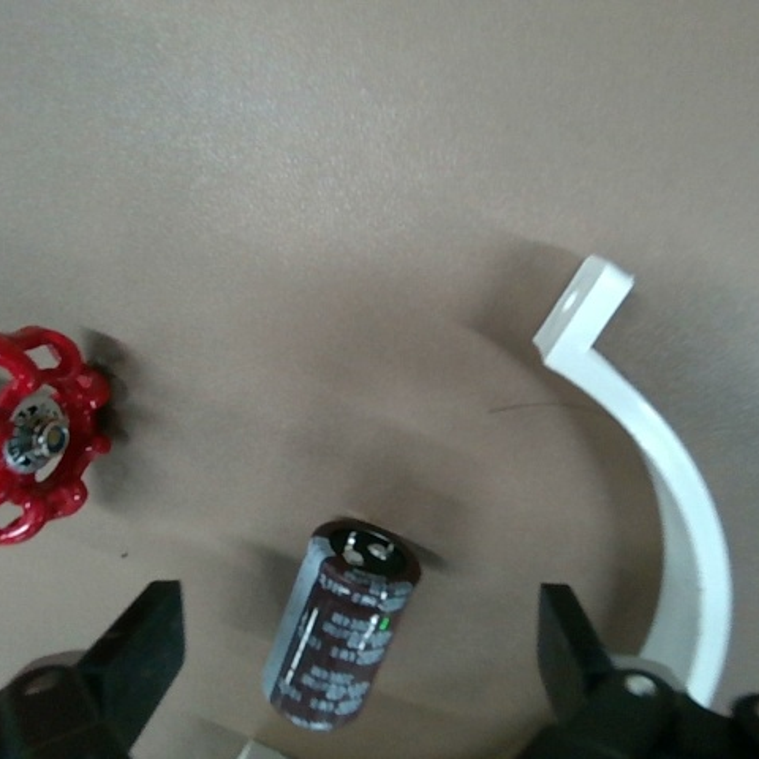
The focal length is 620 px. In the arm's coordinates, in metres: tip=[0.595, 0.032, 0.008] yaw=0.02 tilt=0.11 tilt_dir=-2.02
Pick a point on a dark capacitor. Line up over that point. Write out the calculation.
Dark capacitor: at (342, 623)
Going straight down, the gripper lands at: (360, 618)
Gap right in the picture ≈ -0.003 m
Gap up in the picture ≈ 0.005 m
Picture right, in the arm's axes = (cos(yaw), sin(yaw)) = (cos(0.02), sin(0.02)) = (1.000, 0.020)
Picture up, in the arm's axes = (-sin(yaw), cos(yaw)) = (-0.020, 1.000)
Move = gap right * picture right + gap up * picture up = -0.003 * (1.000, 0.020) + 0.005 * (-0.020, 1.000) = (-0.003, 0.005) m
Target = tip + move = (0.595, 0.032) + (-0.003, 0.005) = (0.592, 0.037) m
Distance to move = sqrt((-0.003)^2 + 0.005^2) = 0.006 m
Lined up to begin with (within 0.02 m)? 0.006 < 0.02, so yes
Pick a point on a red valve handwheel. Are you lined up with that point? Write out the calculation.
Red valve handwheel: at (8, 435)
Going straight down, the gripper lands at: (360, 618)
Gap right in the picture ≈ -0.069 m
Gap up in the picture ≈ 0.059 m
Picture right, in the arm's axes = (cos(yaw), sin(yaw)) = (cos(0.02), sin(0.02)) = (1.000, 0.020)
Picture up, in the arm's axes = (-sin(yaw), cos(yaw)) = (-0.020, 1.000)
Move = gap right * picture right + gap up * picture up = -0.069 * (1.000, 0.020) + 0.059 * (-0.020, 1.000) = (-0.070, 0.058) m
Target = tip + move = (0.595, 0.032) + (-0.070, 0.058) = (0.525, 0.090) m
Distance to move = sqrt((-0.070)^2 + 0.058^2) = 0.091 m
Lined up (within 0.02 m)? 0.091 >= 0.02, so no
